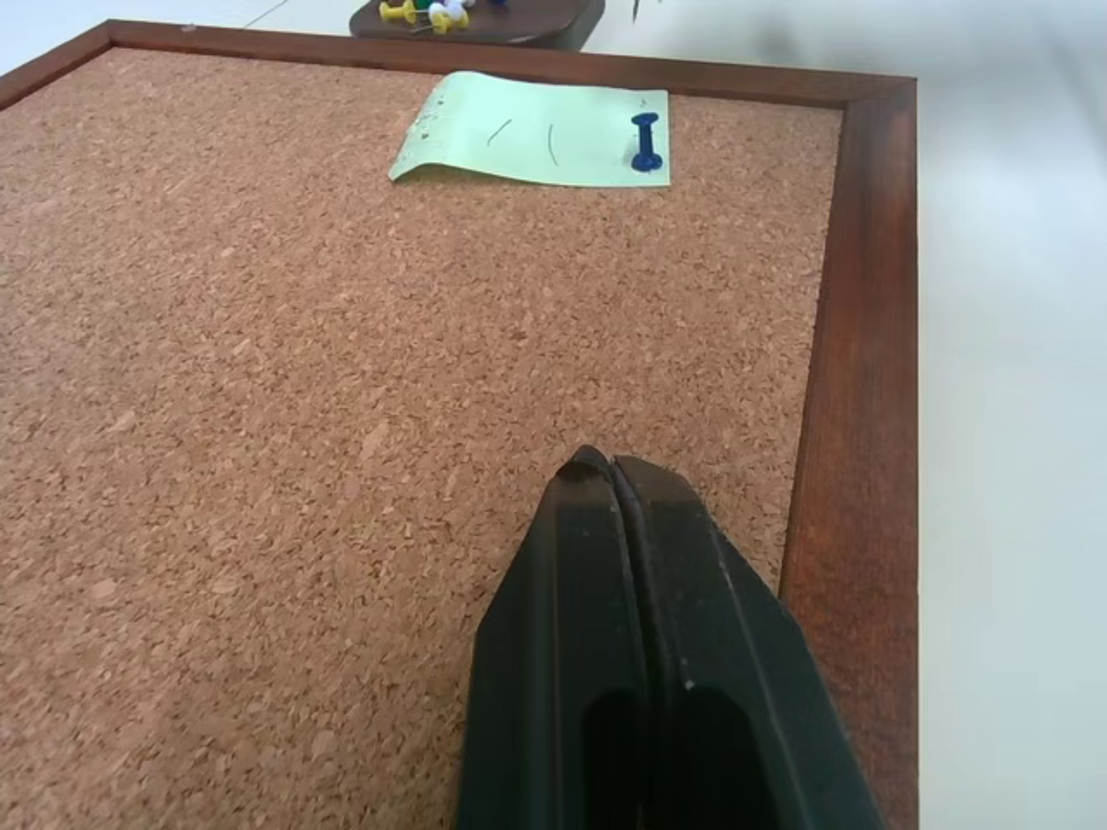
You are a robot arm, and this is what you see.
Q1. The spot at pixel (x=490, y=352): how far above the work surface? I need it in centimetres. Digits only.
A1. 1.6

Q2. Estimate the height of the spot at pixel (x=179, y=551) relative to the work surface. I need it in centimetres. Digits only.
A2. 1.7

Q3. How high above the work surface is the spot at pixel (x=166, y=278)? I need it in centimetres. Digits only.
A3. 1.6

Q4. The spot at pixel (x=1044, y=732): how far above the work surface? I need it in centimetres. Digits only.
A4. 0.0

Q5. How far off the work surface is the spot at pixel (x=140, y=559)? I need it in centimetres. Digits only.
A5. 1.8

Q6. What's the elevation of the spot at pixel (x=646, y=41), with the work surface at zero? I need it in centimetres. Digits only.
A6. 0.0

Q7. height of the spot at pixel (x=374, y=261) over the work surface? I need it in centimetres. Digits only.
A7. 1.6

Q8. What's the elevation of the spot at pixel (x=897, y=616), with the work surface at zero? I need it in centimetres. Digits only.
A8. 1.9

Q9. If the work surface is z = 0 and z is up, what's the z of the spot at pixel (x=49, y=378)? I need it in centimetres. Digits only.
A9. 1.7

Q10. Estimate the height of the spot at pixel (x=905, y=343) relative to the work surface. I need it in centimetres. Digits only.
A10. 1.8

